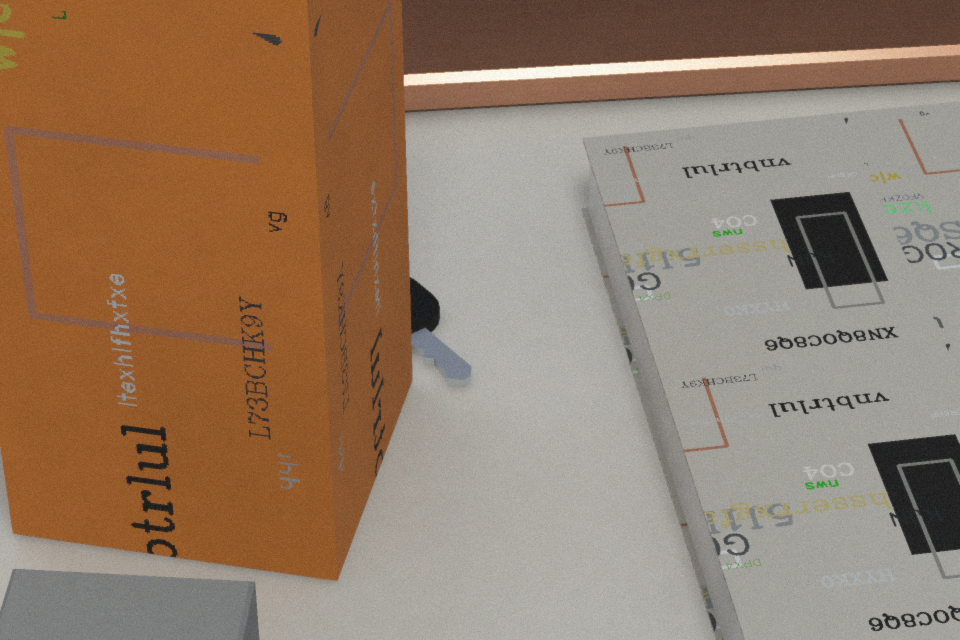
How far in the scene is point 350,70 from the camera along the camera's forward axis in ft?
1.979

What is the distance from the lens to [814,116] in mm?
754

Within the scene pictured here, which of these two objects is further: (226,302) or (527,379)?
(527,379)

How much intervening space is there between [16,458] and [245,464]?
0.053m

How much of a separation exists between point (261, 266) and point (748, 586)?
4.76 inches

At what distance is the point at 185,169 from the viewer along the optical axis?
1.942 feet

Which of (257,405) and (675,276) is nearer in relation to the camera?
(257,405)

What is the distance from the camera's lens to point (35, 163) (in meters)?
0.599

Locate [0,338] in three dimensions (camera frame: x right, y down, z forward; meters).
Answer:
(-0.101, 0.004, 0.631)

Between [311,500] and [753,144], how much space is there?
170mm

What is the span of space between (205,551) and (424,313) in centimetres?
9.8

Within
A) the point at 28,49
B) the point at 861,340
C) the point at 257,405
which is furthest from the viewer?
the point at 861,340

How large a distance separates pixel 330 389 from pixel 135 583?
65 mm

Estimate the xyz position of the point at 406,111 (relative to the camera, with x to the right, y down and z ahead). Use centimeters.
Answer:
(-2.0, -5.6, 79.6)

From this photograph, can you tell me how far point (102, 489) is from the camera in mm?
651

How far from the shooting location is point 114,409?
2.086 ft

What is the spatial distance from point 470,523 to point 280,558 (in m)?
0.045

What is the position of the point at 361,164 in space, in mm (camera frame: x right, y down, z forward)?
(-25, -33, 624)

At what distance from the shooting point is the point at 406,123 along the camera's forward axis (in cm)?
79.4

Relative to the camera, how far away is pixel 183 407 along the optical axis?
631mm

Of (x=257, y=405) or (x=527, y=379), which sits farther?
(x=527, y=379)

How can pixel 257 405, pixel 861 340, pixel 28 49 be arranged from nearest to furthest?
pixel 28 49 < pixel 257 405 < pixel 861 340

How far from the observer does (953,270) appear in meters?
0.703
